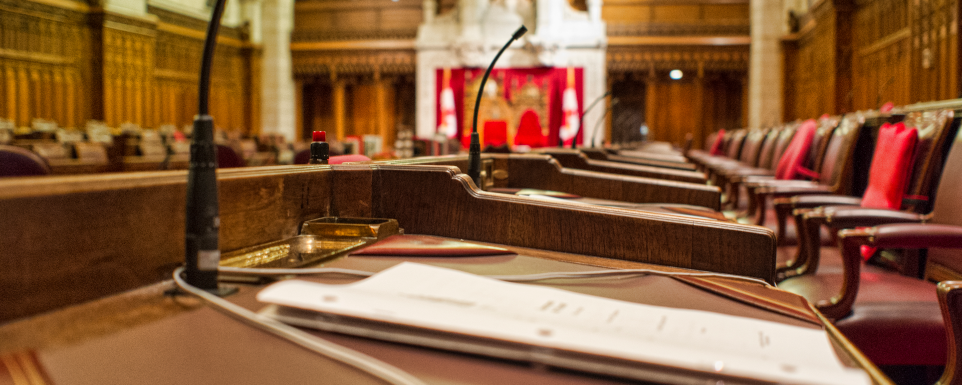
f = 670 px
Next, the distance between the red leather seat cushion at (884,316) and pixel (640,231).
65.5 centimetres
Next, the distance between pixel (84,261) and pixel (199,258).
12.8 centimetres
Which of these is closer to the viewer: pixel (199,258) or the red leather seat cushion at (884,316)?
Pixel (199,258)
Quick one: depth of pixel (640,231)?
112.8 centimetres
